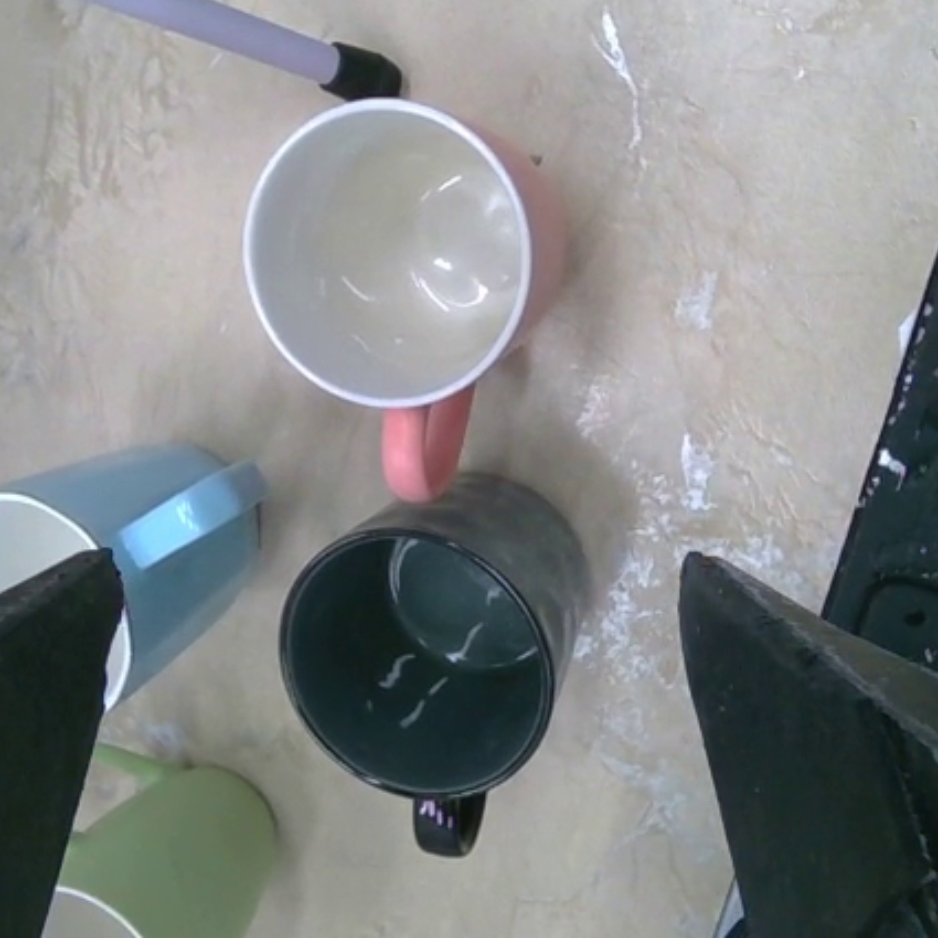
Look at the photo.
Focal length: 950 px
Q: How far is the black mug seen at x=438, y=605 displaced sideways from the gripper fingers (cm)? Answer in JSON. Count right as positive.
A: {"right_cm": 0.4}
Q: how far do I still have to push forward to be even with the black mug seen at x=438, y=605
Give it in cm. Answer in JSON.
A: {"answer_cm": 11.3}
